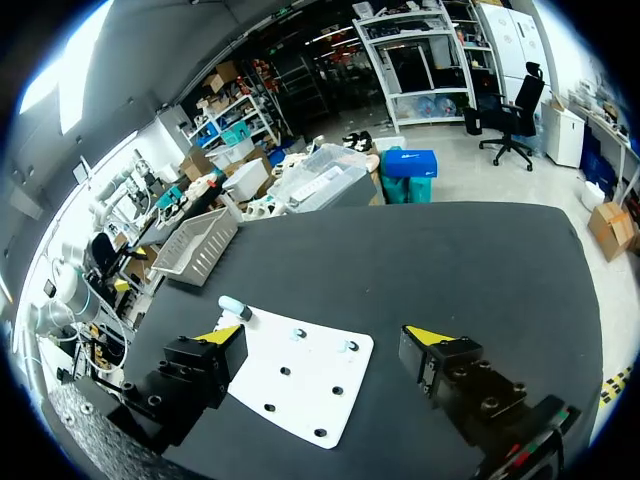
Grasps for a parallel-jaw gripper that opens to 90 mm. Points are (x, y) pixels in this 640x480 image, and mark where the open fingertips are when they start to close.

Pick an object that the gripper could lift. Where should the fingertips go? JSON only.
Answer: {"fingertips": [[234, 321], [245, 301]]}

